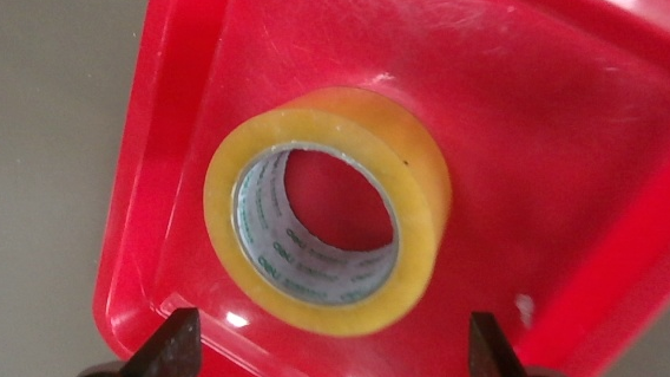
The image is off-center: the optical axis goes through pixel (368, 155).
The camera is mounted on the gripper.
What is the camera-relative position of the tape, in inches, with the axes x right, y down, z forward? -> -0.9, 2.6, 9.0
